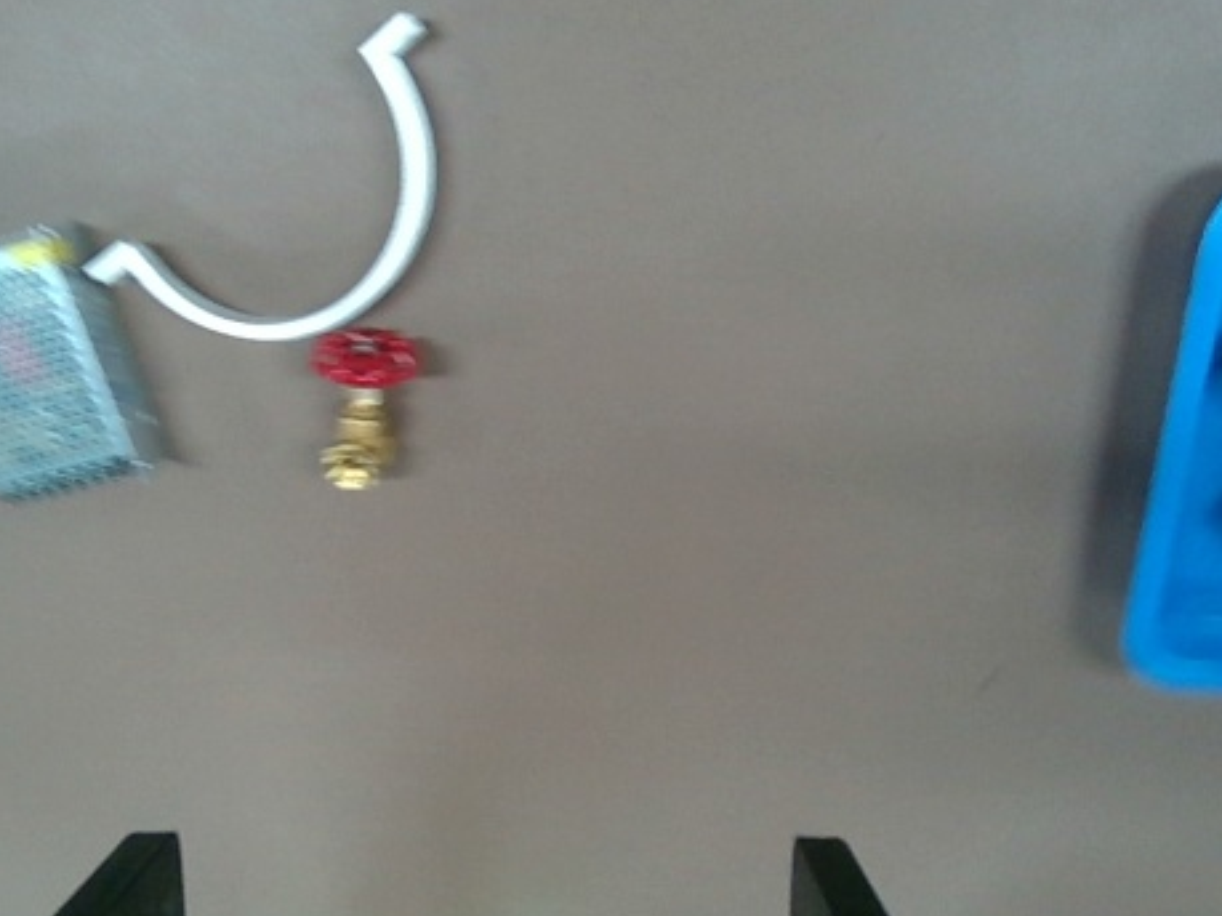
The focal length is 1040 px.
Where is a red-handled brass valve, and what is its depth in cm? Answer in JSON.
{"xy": [368, 363], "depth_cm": 48.9}
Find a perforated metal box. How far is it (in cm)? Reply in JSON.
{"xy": [6, 344], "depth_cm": 49.9}
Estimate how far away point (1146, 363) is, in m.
0.51
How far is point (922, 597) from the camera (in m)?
0.56
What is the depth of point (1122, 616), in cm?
55.4
